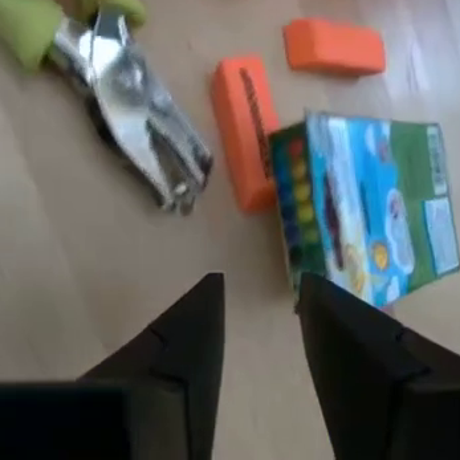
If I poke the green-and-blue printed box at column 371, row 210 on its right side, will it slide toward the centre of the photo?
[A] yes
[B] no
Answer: [A] yes
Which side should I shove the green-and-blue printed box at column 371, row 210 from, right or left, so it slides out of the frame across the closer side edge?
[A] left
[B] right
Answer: [A] left
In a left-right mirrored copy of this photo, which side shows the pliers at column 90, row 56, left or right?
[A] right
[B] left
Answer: [A] right
